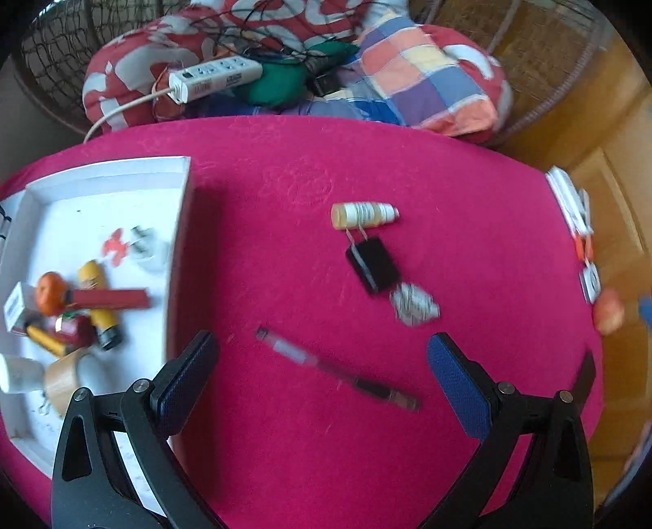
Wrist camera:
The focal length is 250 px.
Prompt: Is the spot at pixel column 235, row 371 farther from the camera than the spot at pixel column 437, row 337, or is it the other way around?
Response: The spot at pixel column 235, row 371.

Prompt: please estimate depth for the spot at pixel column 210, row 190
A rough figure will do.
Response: 20 centimeters.

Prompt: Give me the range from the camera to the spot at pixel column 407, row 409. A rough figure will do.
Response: 17 centimeters.

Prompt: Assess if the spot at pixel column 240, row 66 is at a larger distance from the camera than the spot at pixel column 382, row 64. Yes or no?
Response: No.

